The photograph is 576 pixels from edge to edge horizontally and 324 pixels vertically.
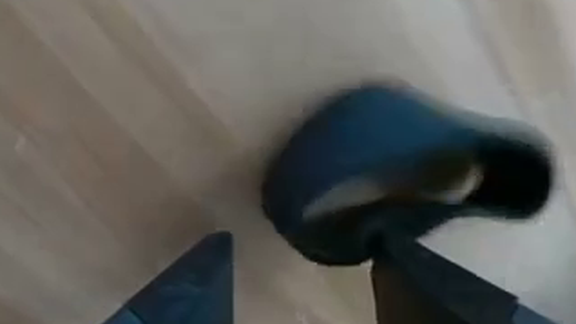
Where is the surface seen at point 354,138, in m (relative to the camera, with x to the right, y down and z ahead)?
(0.012, -0.004, 0.107)

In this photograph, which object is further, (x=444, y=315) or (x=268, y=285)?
(x=268, y=285)

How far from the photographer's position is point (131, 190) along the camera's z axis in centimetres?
10.4

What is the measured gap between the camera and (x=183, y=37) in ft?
0.320

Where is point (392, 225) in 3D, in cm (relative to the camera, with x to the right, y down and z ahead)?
(1.9, 1.2, 11.2)

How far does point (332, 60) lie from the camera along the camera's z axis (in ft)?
0.362

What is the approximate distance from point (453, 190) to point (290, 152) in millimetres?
32

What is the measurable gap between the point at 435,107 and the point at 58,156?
0.071 m

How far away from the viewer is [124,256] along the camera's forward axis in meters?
0.109

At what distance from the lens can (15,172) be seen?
0.095m

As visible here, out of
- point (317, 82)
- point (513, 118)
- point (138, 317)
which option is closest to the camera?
point (138, 317)

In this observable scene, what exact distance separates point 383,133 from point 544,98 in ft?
0.164

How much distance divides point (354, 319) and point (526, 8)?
7.8 centimetres

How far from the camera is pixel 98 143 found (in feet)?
0.323

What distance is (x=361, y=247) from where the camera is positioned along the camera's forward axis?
0.367 feet

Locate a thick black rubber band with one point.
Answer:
(406, 176)

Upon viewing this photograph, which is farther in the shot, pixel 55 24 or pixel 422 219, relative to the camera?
pixel 422 219

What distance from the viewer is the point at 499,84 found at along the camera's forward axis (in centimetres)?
12.8
